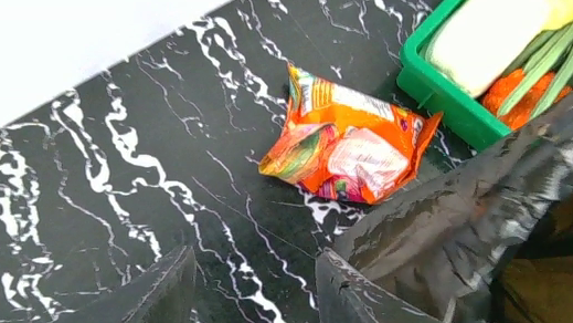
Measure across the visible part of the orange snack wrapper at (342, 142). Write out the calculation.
True span: about 12.8 cm
Endpoints: (285, 123), (418, 168)
Span in the image = sqrt((418 - 285)^2 + (168 - 123)^2) = 140 px
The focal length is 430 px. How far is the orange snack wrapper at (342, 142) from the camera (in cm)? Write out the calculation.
Distance from the camera = focal length * true span / span in the image = 430 * 12.8 / 140 = 39.3 cm
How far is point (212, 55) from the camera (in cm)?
44.5
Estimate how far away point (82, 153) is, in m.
0.41
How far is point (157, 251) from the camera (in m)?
0.39
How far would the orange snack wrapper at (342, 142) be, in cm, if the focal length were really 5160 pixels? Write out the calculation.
Distance from the camera = focal length * true span / span in the image = 5160 * 12.8 / 140 = 471.8 cm
